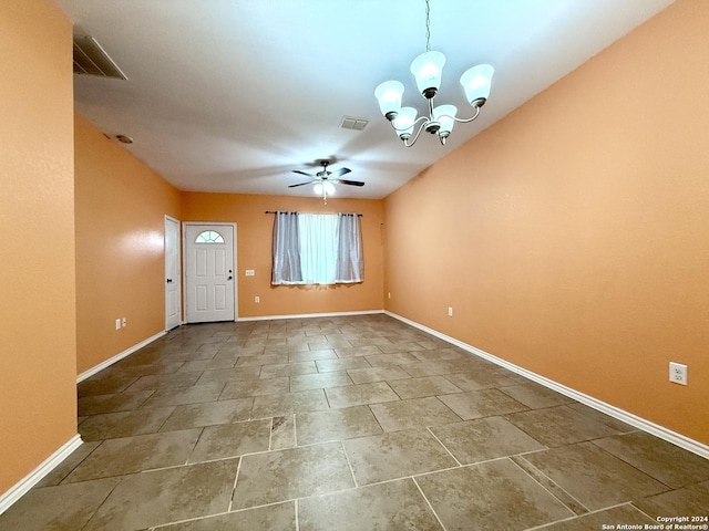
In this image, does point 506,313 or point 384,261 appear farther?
point 384,261

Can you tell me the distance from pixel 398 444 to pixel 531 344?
5.64 ft

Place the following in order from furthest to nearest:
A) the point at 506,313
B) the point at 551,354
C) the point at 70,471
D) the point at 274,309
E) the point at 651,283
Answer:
the point at 274,309 > the point at 506,313 > the point at 551,354 > the point at 651,283 > the point at 70,471

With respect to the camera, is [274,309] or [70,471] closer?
[70,471]

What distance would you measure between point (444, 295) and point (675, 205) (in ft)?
8.25

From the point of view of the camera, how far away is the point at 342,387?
2.44 meters

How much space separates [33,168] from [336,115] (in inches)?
88.7

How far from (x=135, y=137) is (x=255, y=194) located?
2.47m

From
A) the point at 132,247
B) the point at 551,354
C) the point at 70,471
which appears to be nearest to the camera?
the point at 70,471

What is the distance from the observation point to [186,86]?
2254 millimetres

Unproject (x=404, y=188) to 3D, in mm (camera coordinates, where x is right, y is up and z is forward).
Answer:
(961, 1468, 5098)

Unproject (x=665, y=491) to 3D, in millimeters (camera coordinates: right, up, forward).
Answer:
(1479, -1078, 1272)

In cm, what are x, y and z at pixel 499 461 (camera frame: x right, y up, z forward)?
(81, -110, 150)

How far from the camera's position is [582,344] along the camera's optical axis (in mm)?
2123

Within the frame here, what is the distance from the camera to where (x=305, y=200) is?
19.1 feet

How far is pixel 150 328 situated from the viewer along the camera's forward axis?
404cm

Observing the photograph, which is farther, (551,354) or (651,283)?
(551,354)

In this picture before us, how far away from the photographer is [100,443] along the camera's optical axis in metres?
1.68

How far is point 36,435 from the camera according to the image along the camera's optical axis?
4.56ft

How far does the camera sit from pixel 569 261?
87.0 inches

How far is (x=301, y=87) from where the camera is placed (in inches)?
90.7

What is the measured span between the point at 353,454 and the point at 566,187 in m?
2.58

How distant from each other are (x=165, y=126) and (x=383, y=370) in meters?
3.52
